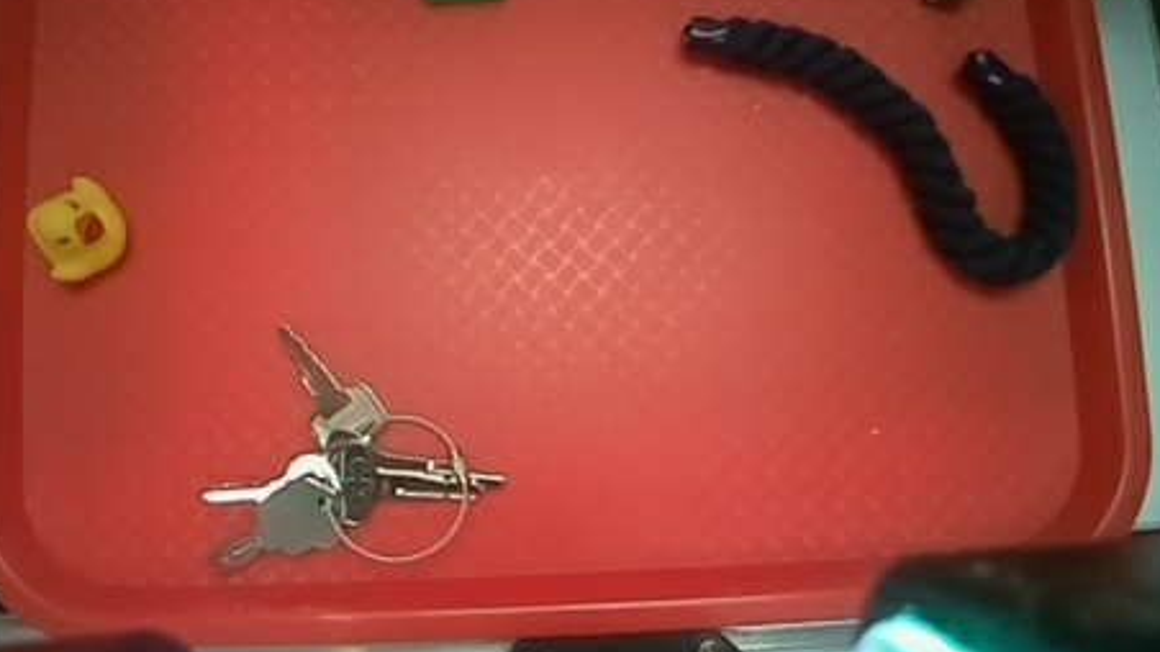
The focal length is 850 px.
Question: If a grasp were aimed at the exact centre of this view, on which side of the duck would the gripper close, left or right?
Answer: Right

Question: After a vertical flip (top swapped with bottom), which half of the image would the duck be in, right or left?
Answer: Left

